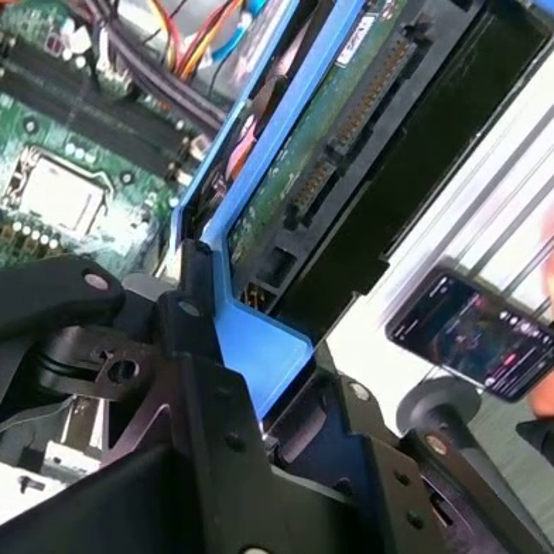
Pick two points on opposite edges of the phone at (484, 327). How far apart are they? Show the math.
Actual span ≈ 7.9 cm
Edges: (459, 375), (501, 298)
Apparent span = √((501 − 459)² + (375 − 298)²) = 88 px
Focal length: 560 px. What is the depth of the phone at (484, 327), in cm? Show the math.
Depth = focal length × actual span ÷ apparent span = 560 × 7.9 ÷ 88 = 50.3 cm
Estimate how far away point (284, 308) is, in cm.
13.5
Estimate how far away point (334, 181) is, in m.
0.122
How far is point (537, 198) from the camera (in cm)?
43.9
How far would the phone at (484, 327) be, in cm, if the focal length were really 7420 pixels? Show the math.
Depth = focal length × actual span ÷ apparent span = 7420 × 7.9 ÷ 88 = 666.1 cm
